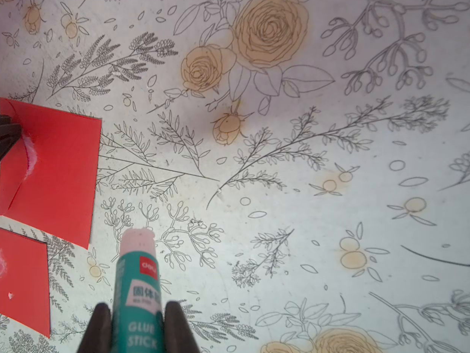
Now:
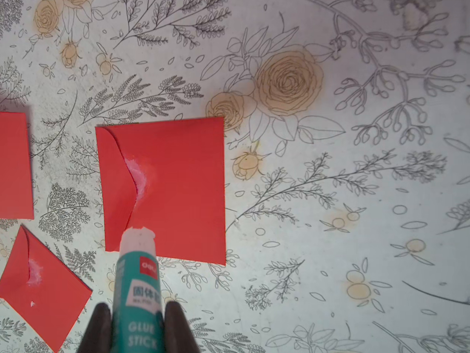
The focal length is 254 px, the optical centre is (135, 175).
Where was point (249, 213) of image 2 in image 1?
[232, 182]
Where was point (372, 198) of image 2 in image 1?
[365, 154]
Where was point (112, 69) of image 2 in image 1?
[78, 31]
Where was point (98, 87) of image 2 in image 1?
[65, 53]
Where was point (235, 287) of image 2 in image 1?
[221, 263]
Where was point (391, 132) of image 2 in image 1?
[386, 76]
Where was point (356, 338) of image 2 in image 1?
[352, 311]
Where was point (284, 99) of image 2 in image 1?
[265, 49]
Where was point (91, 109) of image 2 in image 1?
[59, 79]
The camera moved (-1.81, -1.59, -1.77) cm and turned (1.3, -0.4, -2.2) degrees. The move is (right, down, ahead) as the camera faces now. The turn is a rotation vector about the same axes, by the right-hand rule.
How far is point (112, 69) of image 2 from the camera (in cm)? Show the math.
Same point in image 1: (78, 31)
Lens distortion: small, but non-square pixels can throw off triangulation
Depth ≈ 20.7 cm
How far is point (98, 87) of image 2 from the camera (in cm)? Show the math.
Same point in image 1: (65, 53)
Lens distortion: small, but non-square pixels can throw off triangulation
Depth ≈ 21.4 cm
